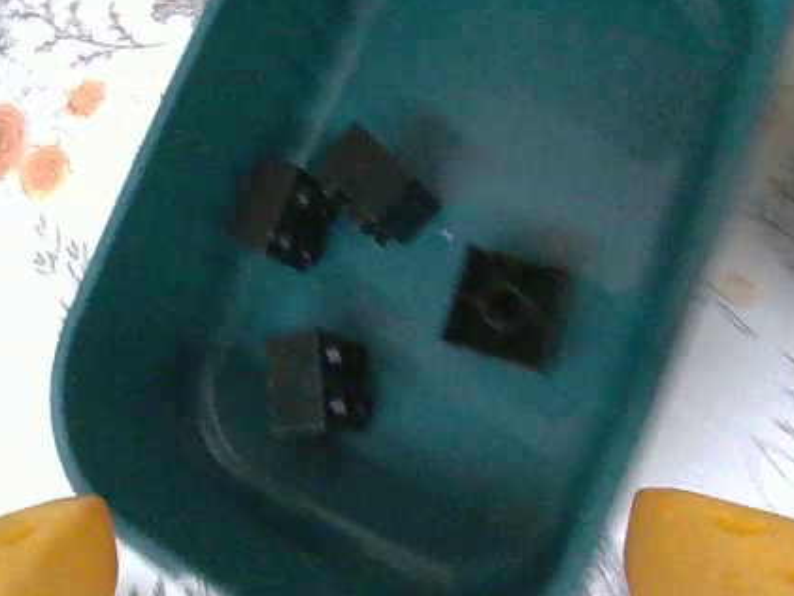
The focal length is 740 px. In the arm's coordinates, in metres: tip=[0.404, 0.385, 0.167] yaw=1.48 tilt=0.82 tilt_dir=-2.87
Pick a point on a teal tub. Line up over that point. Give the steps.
Teal tub: pixel (140, 310)
Spot straight below the gripper: (537, 506)
Error right in the image ≈ -0.117 m
Error up in the image ≈ 0.063 m
Image right, in the arm's axes = (cos(yaw), sin(yaw)) = (cos(1.48), sin(1.48)) = (0.091, 0.996)
Image up, in the arm's axes = (-sin(yaw), cos(yaw)) = (-0.996, 0.091)
Move = error right × image right + error up × image up = -0.117 × (0.091, 0.996) + 0.063 × (-0.996, 0.091) = (-0.073, -0.111) m
Goal = tip + move = (0.404, 0.385) + (-0.073, -0.111) = (0.331, 0.274) m
Distance to move = √((-0.073)² + (-0.111)²) = 0.133 m
Lined up already (within 0.02 m)? 0.133 ≥ 0.02, so no
